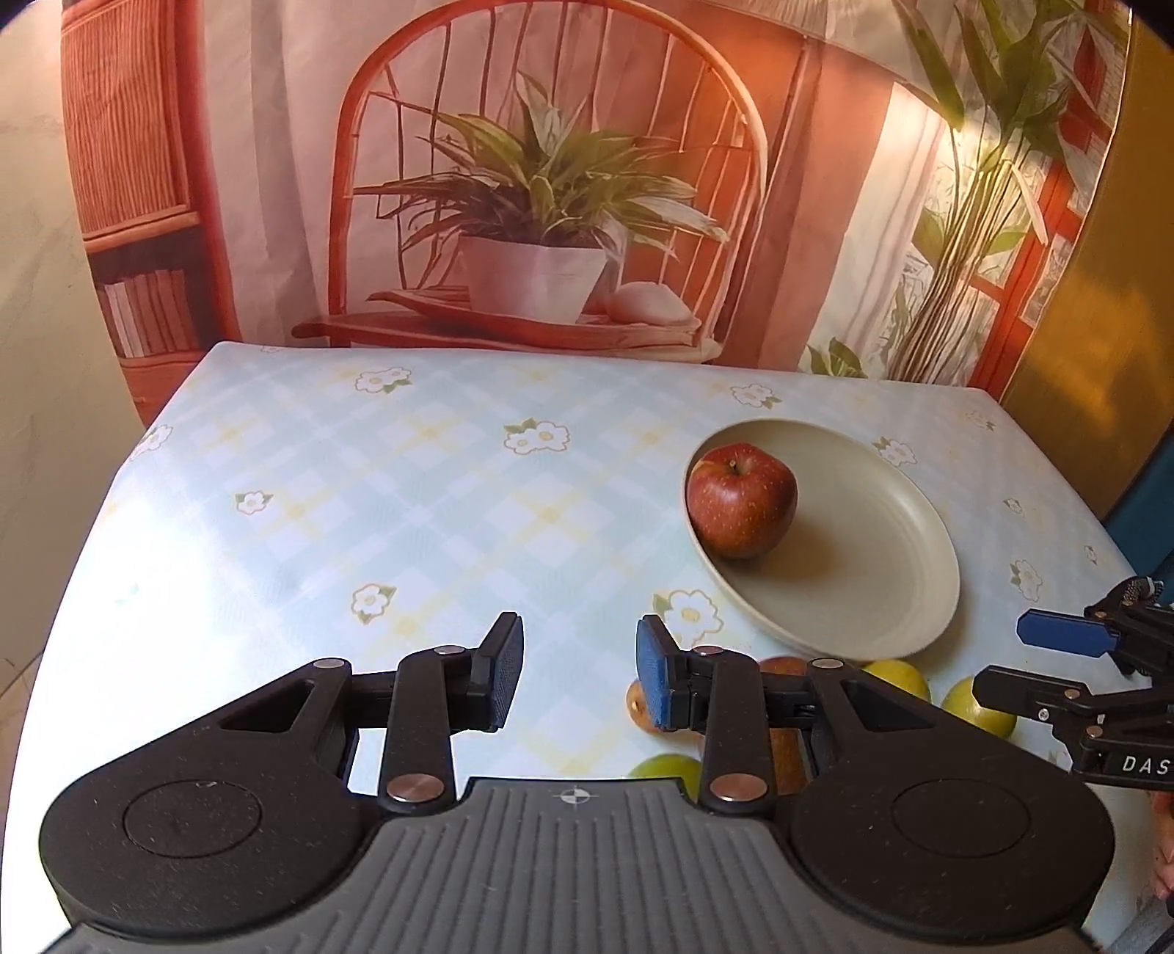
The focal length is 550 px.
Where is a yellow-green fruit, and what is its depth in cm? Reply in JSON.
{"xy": [894, 667], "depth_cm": 22.4}
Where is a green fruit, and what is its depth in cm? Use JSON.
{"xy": [670, 763], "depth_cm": 19.1}
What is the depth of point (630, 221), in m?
0.47
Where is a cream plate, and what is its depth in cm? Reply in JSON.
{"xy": [862, 577], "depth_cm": 31.0}
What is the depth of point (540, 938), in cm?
3.8
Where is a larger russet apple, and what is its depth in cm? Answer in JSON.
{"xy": [739, 492], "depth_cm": 27.6}
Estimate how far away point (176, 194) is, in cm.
37.1
